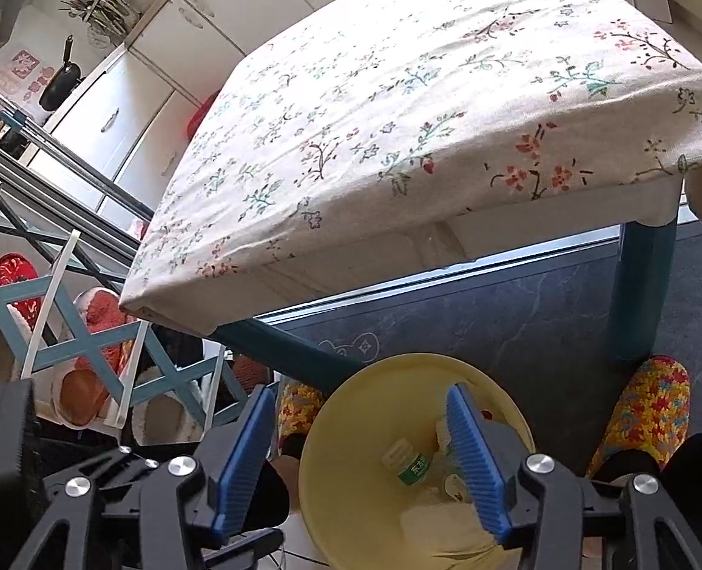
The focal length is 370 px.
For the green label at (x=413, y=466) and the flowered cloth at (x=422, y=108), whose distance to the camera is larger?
the green label
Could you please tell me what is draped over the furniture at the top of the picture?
A floral tablecloth
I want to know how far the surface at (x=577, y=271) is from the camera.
50 centimetres
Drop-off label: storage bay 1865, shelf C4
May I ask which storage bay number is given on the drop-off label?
The label gives storage bay 1865.
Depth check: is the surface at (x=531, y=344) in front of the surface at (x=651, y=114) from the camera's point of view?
no
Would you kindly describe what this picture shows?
A gripper with blue pads is held above a yellow bin with some rubbish in it, beside a table covered with a flowered cloth, with a person's colourful slippers on the floor and a shoe rack to the left.
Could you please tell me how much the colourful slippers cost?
Can't tell from the photo
